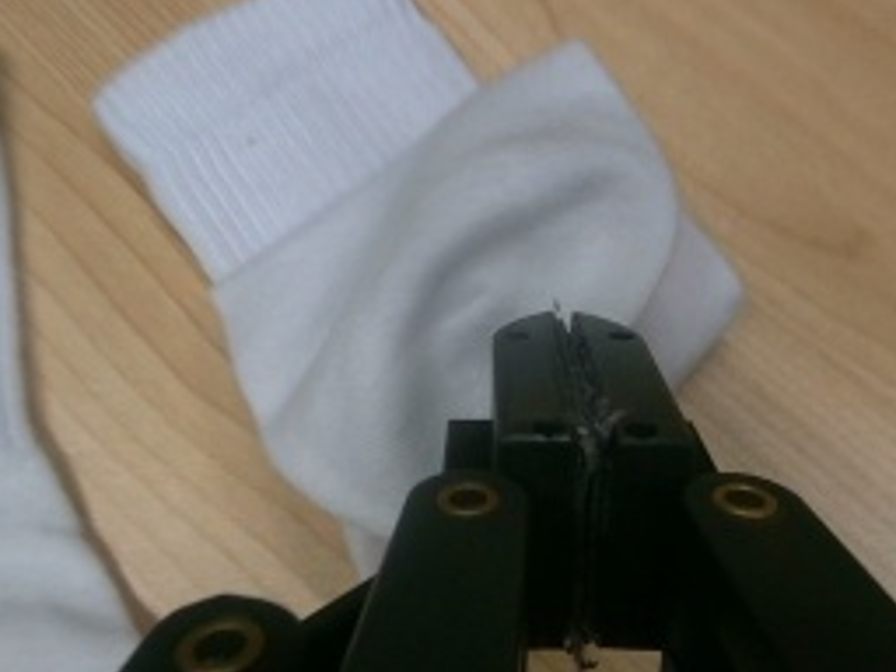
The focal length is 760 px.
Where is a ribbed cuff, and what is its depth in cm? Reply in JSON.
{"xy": [267, 110], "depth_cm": 15.6}
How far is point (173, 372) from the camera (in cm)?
14.6
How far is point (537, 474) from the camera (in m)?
0.078
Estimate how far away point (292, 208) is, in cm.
15.3
